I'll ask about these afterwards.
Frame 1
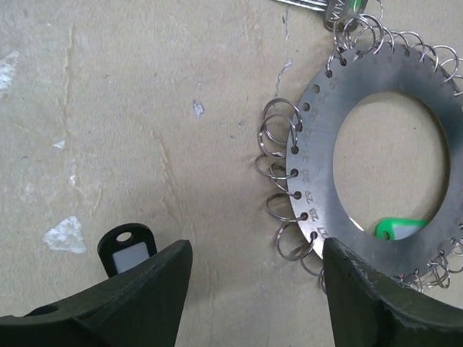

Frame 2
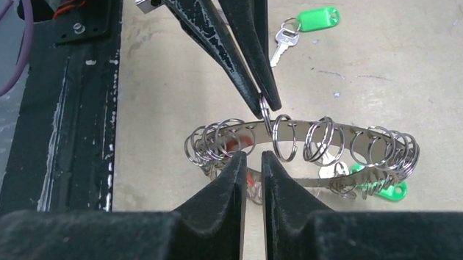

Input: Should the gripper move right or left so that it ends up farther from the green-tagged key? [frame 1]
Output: left
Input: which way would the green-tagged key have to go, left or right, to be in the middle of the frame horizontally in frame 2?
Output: left
